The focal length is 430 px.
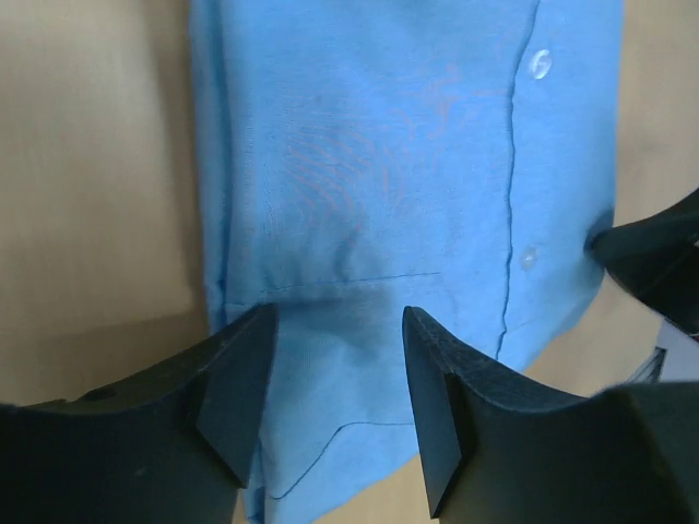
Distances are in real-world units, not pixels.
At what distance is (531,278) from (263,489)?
0.182 m

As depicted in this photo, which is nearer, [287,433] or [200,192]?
[200,192]

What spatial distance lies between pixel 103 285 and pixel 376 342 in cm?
10.3

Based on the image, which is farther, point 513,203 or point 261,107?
point 513,203

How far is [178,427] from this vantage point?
0.069m

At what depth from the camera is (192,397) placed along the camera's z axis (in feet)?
0.251

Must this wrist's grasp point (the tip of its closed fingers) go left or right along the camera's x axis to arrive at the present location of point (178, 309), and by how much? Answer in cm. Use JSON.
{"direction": "left", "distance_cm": 4.8}

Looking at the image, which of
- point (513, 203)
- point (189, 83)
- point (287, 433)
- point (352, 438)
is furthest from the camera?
point (513, 203)

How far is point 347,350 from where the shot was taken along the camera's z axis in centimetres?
17.0

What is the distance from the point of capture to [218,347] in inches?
4.03

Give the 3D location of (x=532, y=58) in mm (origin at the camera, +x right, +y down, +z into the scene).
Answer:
(84, -98, 197)

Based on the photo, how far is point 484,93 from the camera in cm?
18.3

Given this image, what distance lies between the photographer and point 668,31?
365mm

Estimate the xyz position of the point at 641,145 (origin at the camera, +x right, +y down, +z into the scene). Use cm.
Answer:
(26.7, -11.3, 39.0)

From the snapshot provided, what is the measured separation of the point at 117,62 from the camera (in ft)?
0.347

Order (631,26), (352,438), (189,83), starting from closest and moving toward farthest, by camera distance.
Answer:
(189,83)
(352,438)
(631,26)

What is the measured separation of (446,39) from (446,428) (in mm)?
145

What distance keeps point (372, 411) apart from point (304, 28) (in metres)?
0.149

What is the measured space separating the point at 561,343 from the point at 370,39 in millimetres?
327

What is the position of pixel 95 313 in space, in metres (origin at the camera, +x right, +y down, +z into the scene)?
(-0.071, 0.013, 0.117)

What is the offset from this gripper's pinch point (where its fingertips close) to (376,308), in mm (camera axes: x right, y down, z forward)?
(15, 0, 23)

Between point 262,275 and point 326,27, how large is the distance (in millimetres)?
77

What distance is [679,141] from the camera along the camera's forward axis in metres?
0.484

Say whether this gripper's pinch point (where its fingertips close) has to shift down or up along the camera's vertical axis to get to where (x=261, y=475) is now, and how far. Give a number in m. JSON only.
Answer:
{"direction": "down", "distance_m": 0.060}

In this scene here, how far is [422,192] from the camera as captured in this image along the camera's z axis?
6.83 inches

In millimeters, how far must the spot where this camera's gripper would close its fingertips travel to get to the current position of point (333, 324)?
13

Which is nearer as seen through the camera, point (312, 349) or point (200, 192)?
point (200, 192)
